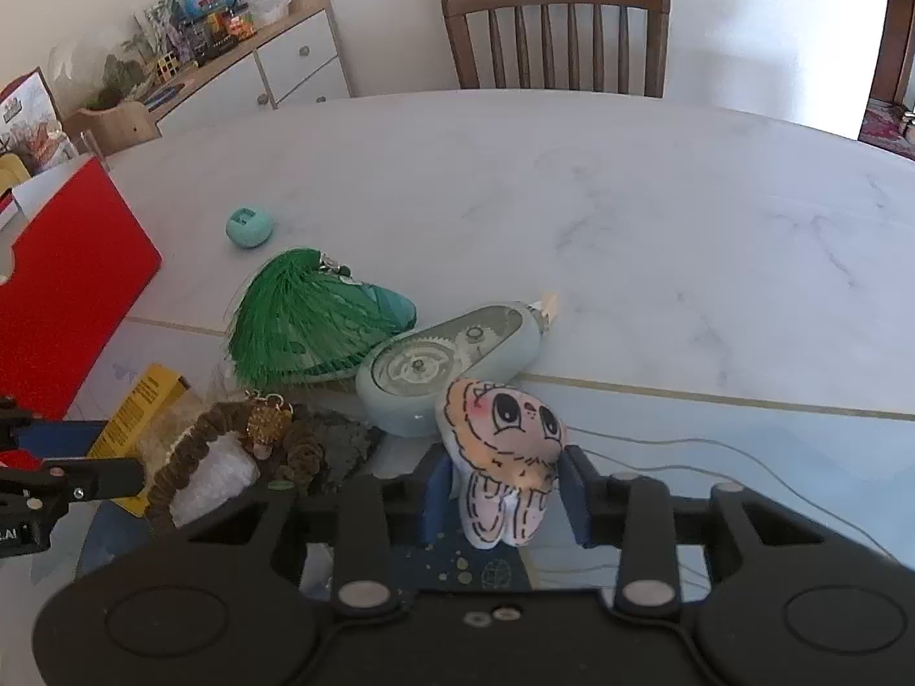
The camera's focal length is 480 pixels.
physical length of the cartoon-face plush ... 4.8 cm
